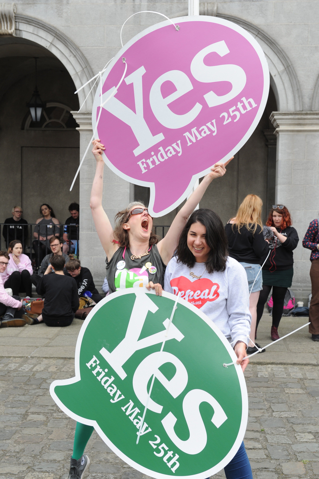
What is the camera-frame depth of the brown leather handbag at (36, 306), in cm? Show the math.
Edge pixels: (27, 311), (42, 311)
Real size across the view ~ 23.0 cm
Apparent size = 42 - 27 = 15 px
Focal length ~ 490 px
Depth = focal length * real size / apparent size = 490 * 23.0 / 15 = 751.3 cm
